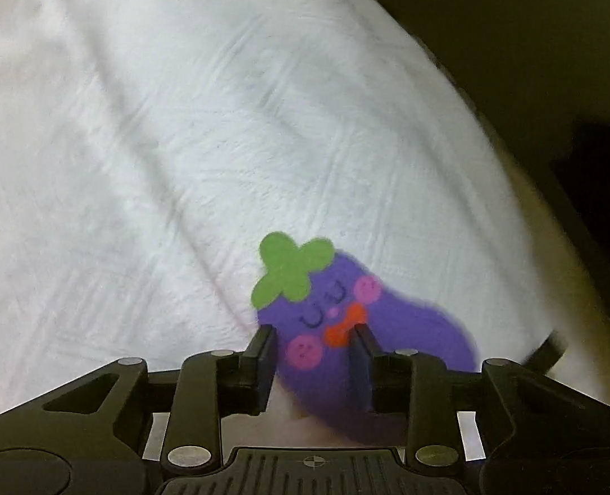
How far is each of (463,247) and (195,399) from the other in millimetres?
218

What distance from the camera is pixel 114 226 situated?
17.7cm

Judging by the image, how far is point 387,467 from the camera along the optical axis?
6.0cm

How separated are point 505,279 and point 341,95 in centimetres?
16.8

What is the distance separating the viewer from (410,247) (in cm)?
23.3

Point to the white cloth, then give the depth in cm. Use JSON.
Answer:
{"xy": [87, 142], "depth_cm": 18.1}

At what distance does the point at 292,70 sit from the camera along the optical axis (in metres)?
0.240

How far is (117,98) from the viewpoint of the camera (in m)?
0.194

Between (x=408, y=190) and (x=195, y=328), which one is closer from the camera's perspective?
(x=195, y=328)

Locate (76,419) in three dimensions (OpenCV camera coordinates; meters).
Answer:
(-0.041, 0.032, 0.064)

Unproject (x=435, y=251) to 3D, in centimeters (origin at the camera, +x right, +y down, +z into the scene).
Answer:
(7.6, 0.2, 24.0)

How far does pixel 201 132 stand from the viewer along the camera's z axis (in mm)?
206

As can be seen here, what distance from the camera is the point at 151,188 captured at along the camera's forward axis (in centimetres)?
19.1

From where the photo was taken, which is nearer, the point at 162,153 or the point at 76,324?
the point at 76,324

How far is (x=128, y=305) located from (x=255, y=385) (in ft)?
0.322

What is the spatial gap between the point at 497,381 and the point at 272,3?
0.265 meters

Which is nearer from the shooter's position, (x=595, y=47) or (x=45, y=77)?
(x=45, y=77)

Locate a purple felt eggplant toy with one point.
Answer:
[409,328]

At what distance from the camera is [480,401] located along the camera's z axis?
0.084m
